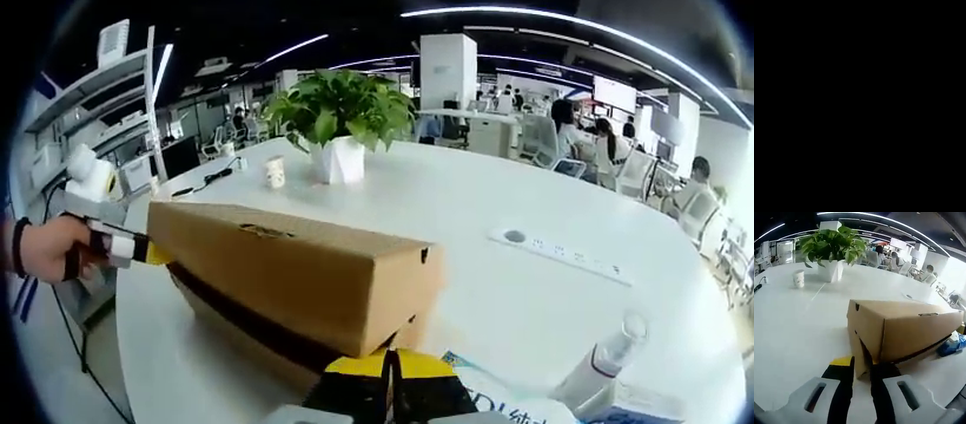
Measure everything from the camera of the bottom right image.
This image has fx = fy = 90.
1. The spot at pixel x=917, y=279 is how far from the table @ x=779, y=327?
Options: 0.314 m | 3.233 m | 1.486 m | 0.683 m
3.233 m
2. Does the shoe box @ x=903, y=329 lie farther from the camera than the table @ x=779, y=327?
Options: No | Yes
No
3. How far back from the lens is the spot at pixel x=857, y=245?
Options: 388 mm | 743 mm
388 mm
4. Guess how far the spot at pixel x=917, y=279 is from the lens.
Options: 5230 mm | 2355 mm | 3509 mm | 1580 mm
2355 mm
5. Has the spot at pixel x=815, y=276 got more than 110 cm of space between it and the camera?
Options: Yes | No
No
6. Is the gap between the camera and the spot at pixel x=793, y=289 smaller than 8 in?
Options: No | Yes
No
